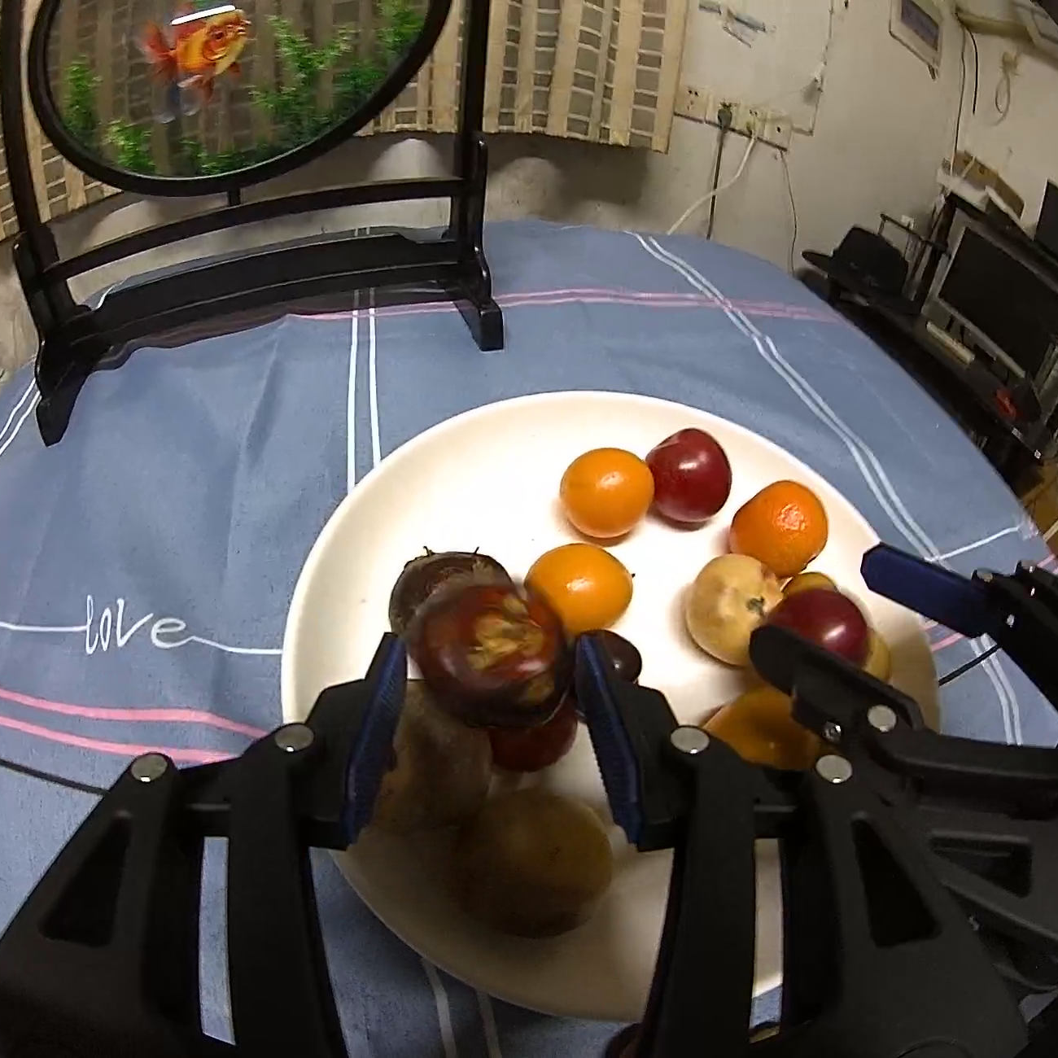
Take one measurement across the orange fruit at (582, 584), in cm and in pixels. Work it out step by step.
Real size ≈ 3.3 cm
Endpoints: (552, 549), (615, 622)
Apparent size = √((615 − 552)² + (622 − 549)²) = 96 px
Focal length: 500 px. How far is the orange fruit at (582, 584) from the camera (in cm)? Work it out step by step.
Depth = focal length × real size ÷ apparent size = 500 × 3.3 ÷ 96 = 17.2 cm
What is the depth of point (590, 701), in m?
0.10
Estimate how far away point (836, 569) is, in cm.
19.6
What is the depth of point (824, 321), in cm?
39.6
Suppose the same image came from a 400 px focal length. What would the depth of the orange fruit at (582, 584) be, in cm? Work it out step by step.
Depth = focal length × real size ÷ apparent size = 400 × 3.3 ÷ 96 = 13.8 cm
